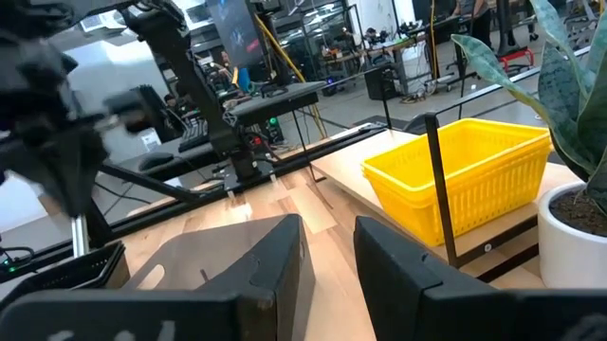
How far must the jaws travel forward to reach the level of the potted plant?
A. 55mm B. 86mm C. 134mm
=> C
Does reaching the potted plant mean moving the hand left or right?
A. right B. left
=> A
Where is the potted plant vertically relative to where my hand is pointing, in the wrist camera image?
A. 22mm down B. 22mm up
=> B
